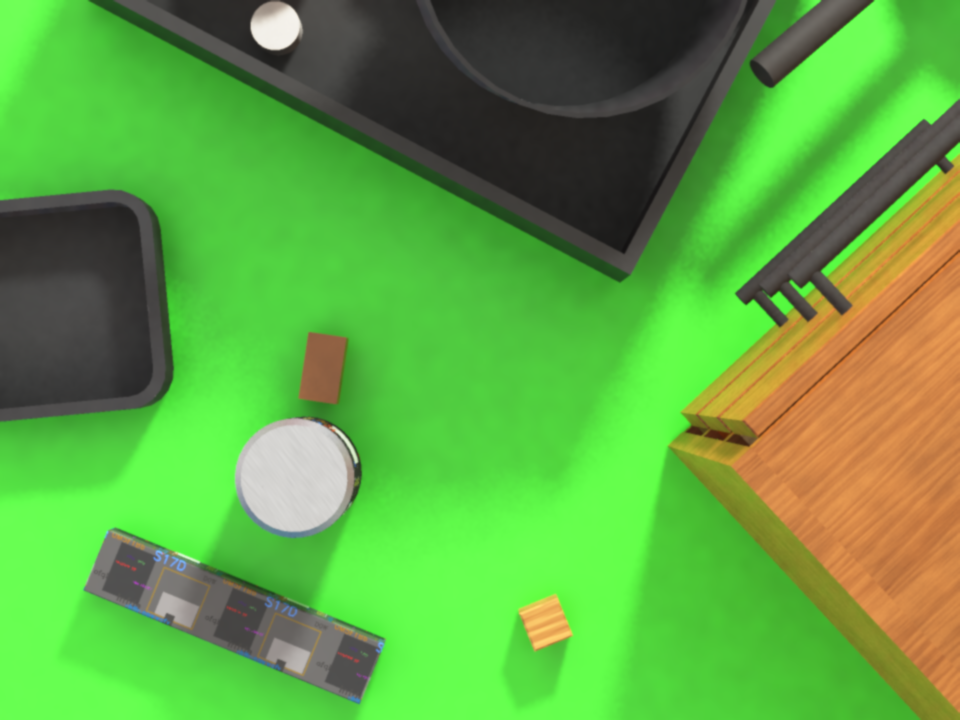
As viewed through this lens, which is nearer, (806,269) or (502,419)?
(806,269)

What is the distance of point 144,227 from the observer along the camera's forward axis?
1619mm

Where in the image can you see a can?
(298, 476)

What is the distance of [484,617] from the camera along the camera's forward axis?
166.1 cm

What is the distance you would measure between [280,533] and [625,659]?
261mm

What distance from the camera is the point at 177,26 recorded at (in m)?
1.545

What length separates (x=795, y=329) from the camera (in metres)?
1.478

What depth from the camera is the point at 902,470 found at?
1.241 m

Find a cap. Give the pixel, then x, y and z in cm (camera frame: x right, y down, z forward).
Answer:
(276, 28), at (-13.3, -21.6, 163.4)

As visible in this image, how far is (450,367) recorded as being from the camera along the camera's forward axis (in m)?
1.662

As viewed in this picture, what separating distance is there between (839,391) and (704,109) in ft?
1.147

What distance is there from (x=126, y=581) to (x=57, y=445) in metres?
0.107

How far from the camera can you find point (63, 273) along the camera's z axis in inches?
65.35

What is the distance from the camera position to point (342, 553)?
1661 mm

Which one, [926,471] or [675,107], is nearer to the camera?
[926,471]

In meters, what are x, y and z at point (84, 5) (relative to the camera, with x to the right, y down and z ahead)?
(-0.262, -0.235, 1.665)

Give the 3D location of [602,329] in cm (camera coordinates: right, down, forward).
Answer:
(8.1, -2.0, 166.3)

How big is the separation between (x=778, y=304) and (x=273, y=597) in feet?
1.262

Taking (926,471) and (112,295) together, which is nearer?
(926,471)
